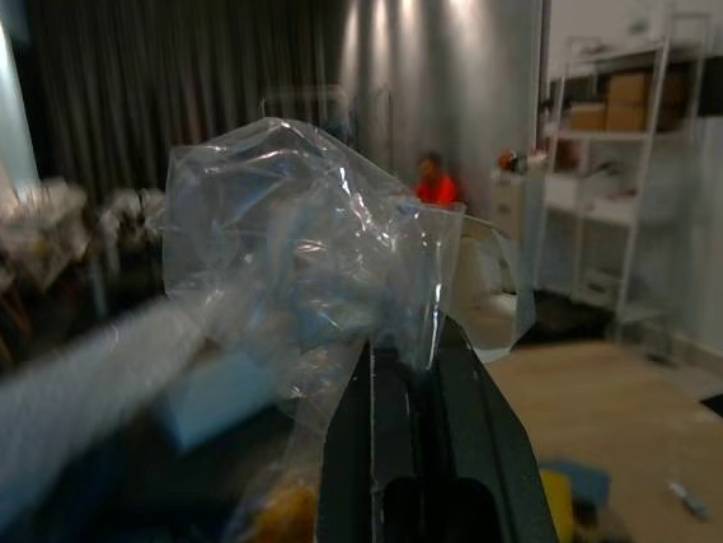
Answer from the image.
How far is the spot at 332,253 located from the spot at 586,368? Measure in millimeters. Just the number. 755
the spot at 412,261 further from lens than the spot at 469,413 yes
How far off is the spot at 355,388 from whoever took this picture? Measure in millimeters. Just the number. 82
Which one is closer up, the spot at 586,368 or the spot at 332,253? spot at 332,253
